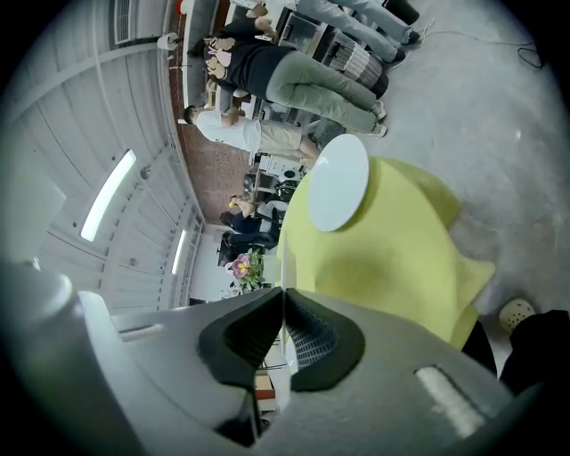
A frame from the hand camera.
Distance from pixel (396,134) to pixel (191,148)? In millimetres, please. I get 3281 mm.
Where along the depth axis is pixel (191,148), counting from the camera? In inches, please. 88.5 in or so.
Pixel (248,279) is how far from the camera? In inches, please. About 13.4 in from the camera.
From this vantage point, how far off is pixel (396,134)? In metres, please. Roughly 0.636 m.
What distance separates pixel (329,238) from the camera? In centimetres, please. Close to 19.6 cm.
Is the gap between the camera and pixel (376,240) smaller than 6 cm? No
